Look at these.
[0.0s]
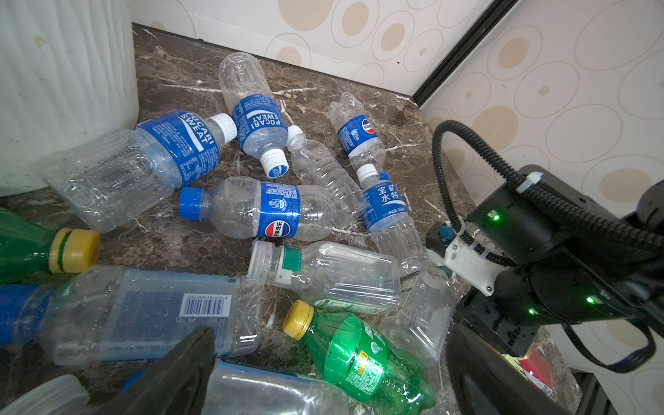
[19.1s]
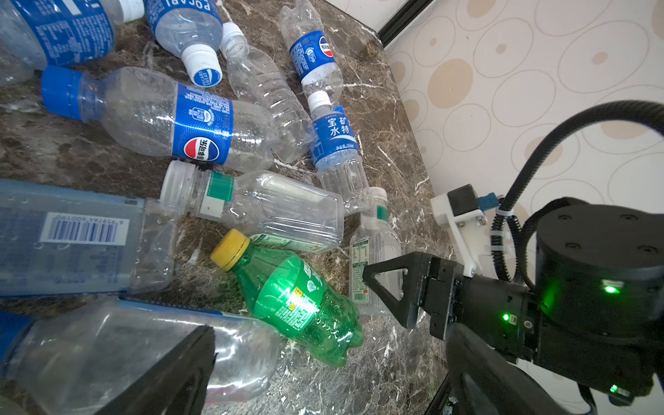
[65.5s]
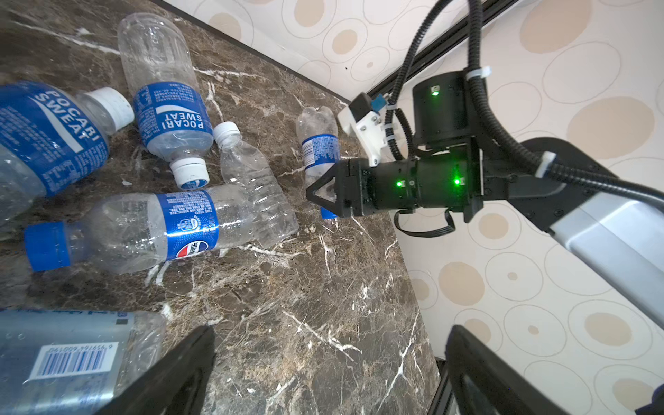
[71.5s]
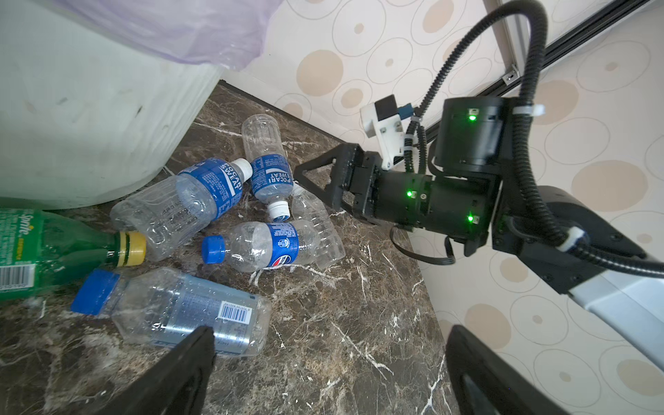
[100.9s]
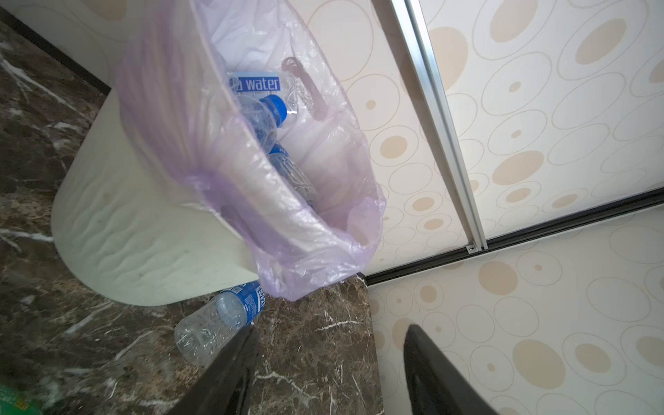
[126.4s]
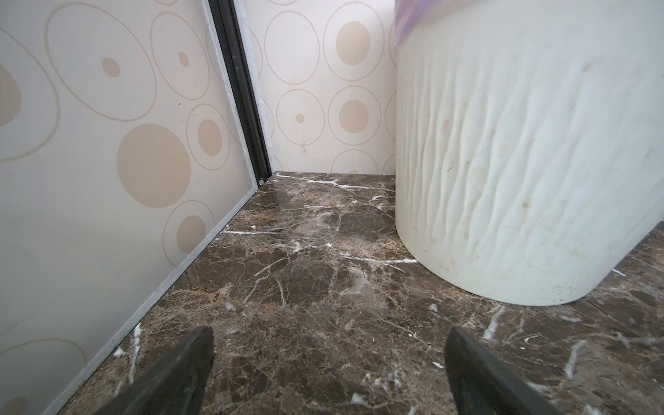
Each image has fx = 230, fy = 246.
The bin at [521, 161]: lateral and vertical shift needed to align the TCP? Right by 0.128 metres, up by 0.045 metres
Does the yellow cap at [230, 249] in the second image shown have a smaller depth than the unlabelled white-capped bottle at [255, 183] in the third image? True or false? True
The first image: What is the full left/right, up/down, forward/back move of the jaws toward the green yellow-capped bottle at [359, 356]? Right by 0.028 metres, down by 0.115 metres, forward by 0.067 metres
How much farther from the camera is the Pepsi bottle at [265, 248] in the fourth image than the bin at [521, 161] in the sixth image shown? 0.139 metres
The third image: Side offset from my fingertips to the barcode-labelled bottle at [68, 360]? Left by 0.147 metres
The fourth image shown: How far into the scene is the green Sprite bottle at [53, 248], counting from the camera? Around 0.169 metres
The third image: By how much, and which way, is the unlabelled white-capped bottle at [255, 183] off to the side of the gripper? Left by 0.086 metres
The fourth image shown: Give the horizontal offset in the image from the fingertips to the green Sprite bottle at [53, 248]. Left by 0.199 metres
